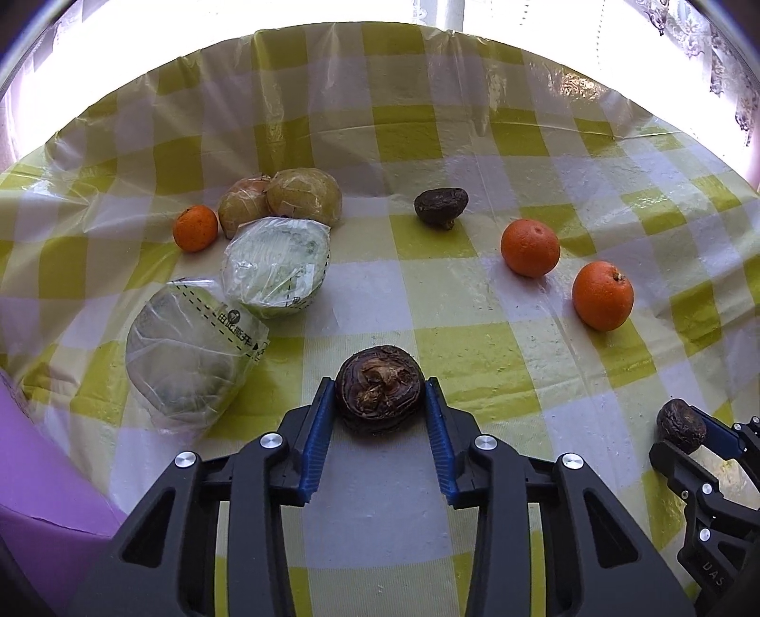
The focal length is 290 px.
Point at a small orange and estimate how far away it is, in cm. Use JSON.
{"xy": [603, 292], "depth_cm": 13.8}
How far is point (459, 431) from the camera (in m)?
0.08
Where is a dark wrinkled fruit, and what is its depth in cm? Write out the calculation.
Pixel: (381, 382)
Endpoints: (379, 346), (379, 434)
Apparent size = 434 − 346 = 88 px
Real size ≈ 3.6 cm
Distance from the camera = focal length × real size ÷ apparent size = 290 × 3.6 ÷ 88 = 11.9 cm
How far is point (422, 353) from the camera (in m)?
0.15
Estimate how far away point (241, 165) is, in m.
0.22
